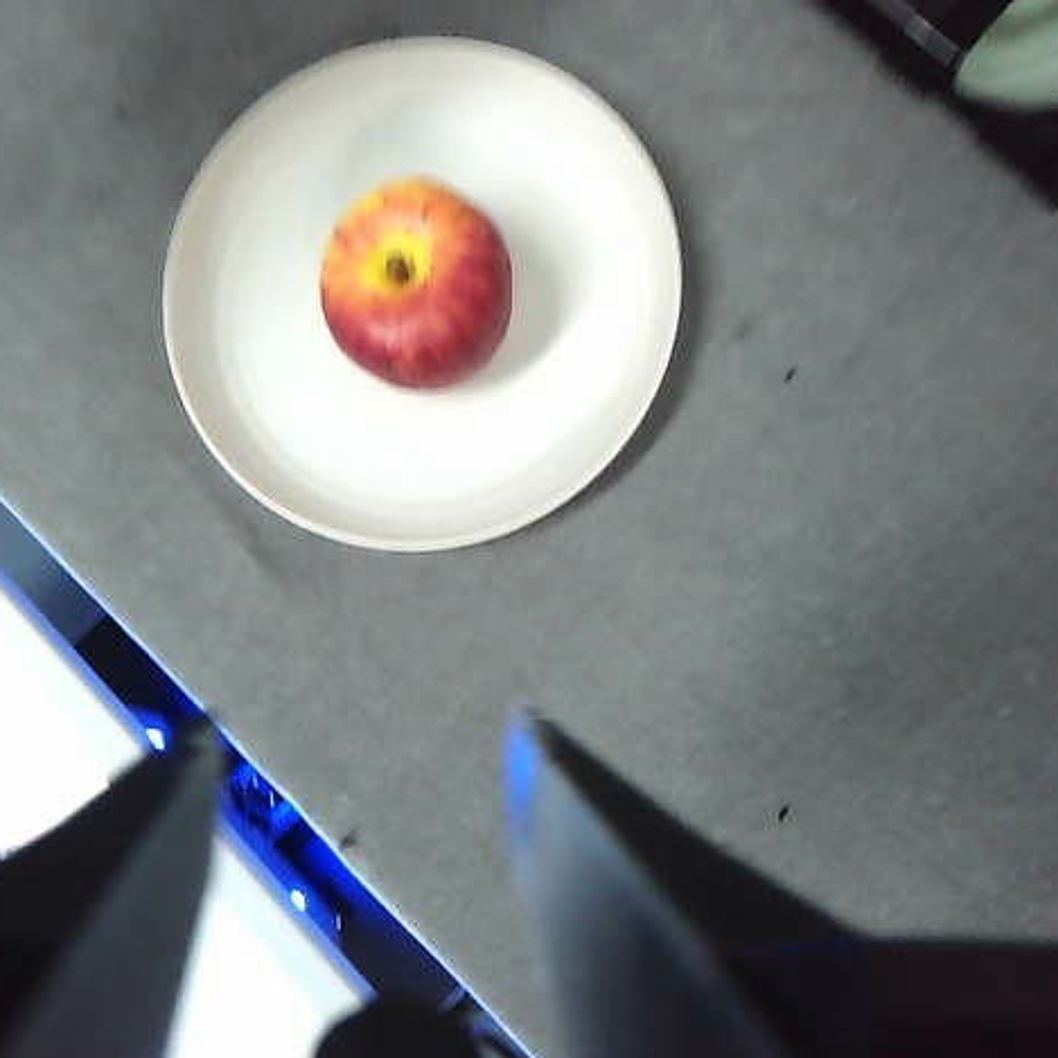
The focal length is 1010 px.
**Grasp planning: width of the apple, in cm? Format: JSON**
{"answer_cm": 6.8}

